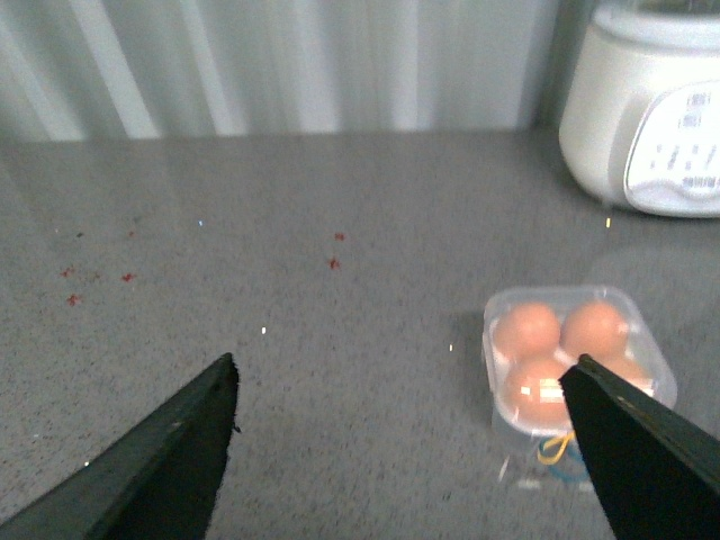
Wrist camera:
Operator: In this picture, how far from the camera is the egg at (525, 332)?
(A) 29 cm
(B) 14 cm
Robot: A
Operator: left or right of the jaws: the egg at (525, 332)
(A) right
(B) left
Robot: A
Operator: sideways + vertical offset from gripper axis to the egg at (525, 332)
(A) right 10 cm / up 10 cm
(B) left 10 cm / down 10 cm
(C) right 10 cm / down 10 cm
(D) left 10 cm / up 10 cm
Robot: C
